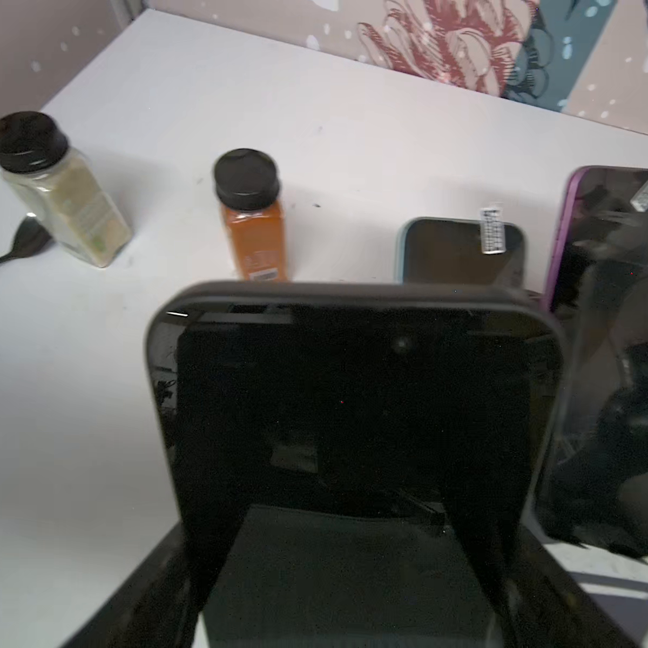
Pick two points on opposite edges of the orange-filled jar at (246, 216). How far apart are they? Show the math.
Actual span ≈ 3.9 cm
Edges: (223, 220), (281, 212)
Span in the image = √((281 − 223)² + (220 − 212)²) = 59 px
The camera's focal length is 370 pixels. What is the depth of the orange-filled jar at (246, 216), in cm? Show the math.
Depth = focal length × actual span ÷ span in the image = 370 × 3.9 ÷ 59 = 24.5 cm
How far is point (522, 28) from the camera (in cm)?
46.2
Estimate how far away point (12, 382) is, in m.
0.266
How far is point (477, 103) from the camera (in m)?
0.477
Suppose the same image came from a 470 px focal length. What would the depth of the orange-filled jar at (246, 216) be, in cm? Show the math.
Depth = focal length × actual span ÷ span in the image = 470 × 3.9 ÷ 59 = 31.1 cm
